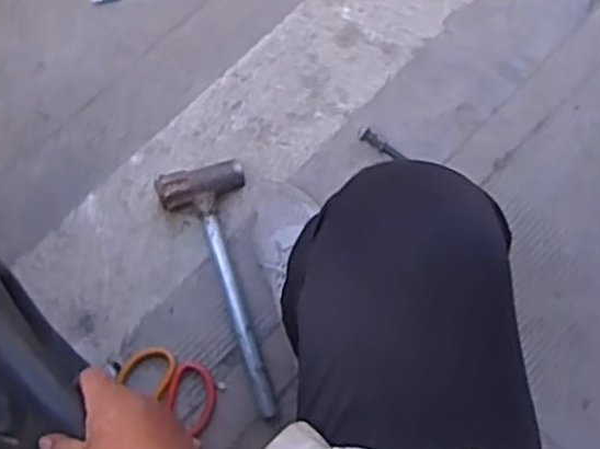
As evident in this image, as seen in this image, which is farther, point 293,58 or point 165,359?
point 293,58

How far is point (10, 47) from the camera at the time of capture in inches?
37.58

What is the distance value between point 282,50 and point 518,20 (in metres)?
0.302

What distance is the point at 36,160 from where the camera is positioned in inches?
36.55

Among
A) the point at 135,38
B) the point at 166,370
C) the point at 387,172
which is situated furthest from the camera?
the point at 135,38

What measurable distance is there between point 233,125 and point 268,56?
98mm

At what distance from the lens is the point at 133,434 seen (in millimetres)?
512

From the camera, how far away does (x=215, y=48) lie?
0.967 m

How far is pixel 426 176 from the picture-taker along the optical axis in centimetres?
46.5

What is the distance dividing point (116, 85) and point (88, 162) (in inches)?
3.93

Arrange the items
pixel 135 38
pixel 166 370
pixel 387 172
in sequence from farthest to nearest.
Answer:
1. pixel 135 38
2. pixel 166 370
3. pixel 387 172

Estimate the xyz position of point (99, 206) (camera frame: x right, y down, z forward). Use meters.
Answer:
(-0.233, -0.021, 0.914)

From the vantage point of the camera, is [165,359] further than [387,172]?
Yes

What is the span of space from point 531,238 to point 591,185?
104 millimetres

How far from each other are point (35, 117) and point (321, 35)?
359 mm

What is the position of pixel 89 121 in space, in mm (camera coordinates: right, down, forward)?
(-250, -123, 937)

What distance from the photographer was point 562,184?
941 mm

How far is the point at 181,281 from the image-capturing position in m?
0.900

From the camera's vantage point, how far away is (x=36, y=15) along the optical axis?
967 millimetres

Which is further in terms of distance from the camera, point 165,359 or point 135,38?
point 135,38

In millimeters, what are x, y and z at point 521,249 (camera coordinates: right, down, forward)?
(258, 29, 917)

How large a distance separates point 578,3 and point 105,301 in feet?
2.268

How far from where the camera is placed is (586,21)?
99.8 cm
